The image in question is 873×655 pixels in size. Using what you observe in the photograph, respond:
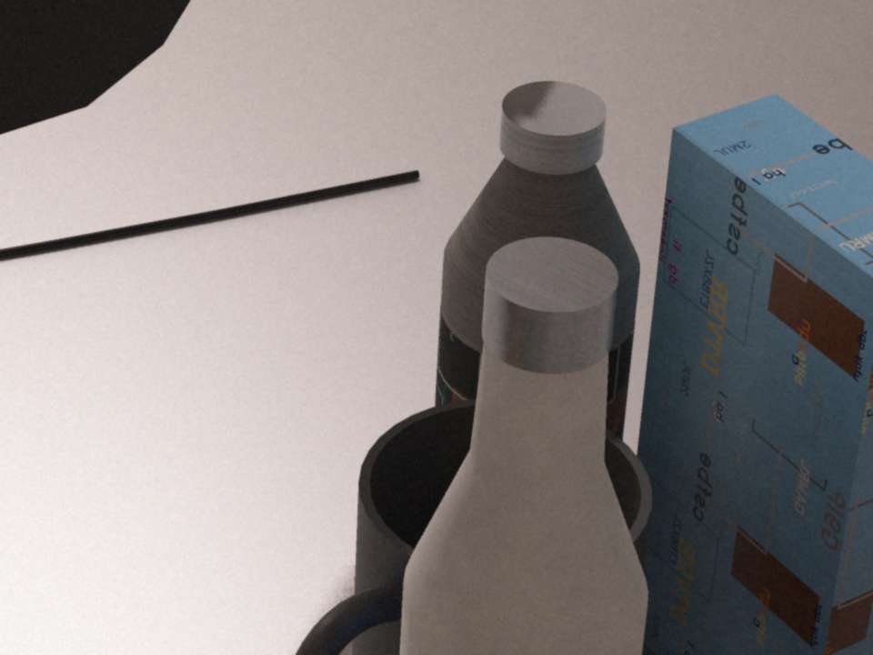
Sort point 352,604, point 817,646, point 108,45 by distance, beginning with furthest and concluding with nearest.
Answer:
1. point 817,646
2. point 352,604
3. point 108,45

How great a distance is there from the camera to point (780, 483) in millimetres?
795

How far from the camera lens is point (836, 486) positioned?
2.535 feet

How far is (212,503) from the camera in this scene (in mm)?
932

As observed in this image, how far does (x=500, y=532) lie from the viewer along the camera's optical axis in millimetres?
662

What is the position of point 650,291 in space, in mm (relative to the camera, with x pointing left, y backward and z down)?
(-79, -1043, -13)

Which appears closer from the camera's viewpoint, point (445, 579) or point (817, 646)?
point (445, 579)

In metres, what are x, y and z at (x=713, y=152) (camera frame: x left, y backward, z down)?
(-0.076, -0.777, -0.048)

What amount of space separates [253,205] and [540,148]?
290mm

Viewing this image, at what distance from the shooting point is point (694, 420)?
823 mm

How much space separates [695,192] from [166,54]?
1.403 ft

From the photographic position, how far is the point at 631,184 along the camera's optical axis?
1.102m

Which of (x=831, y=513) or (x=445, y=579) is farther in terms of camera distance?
(x=831, y=513)

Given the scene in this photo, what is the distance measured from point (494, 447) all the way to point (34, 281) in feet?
1.346

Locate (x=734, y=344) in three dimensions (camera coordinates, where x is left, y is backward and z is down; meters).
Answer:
(-0.083, -0.794, 0.005)

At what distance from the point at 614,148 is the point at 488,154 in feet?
0.166

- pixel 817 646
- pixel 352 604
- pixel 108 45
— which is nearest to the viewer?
pixel 108 45

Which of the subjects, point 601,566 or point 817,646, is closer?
point 601,566

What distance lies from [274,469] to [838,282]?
0.870 feet

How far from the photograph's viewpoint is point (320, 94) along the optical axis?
3.761 feet

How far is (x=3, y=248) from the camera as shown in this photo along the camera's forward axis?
1.041 m

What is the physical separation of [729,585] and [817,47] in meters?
0.418

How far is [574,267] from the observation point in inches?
25.29
